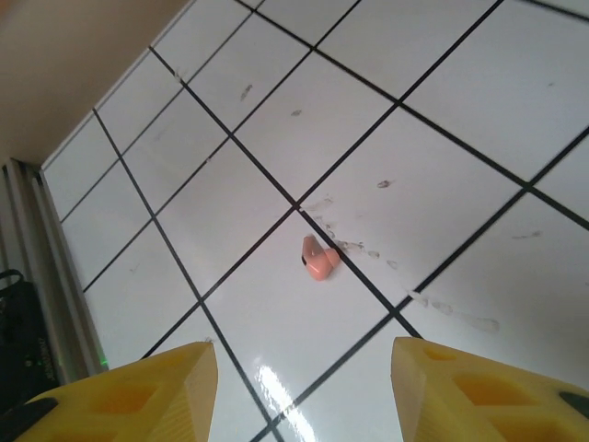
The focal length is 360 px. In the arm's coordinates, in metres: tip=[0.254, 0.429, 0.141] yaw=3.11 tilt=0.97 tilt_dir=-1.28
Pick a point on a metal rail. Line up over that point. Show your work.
Metal rail: pixel (22, 239)
Spot straight below the gripper: (398, 375)
Offset right in the image ~ -0.404 m
Offset up in the image ~ 0.152 m
Image right, in the arm's axes = (cos(yaw), sin(yaw)) = (cos(3.11), sin(3.11)) = (-1.000, 0.032)
Image up, in the arm's axes = (-sin(yaw), cos(yaw)) = (-0.032, -1.000)
Move = offset right * image right + offset up * image up = -0.404 * (-1.000, 0.032) + 0.152 * (-0.032, -1.000) = (0.399, -0.165) m
New position = tip + move = (0.254, 0.429) + (0.399, -0.165) = (0.653, 0.264) m
Length of the move = sqrt(0.399**2 + (-0.165)**2) = 0.432 m
Lined up to begin with (within 0.02 m)? 0.432 >= 0.02, so no
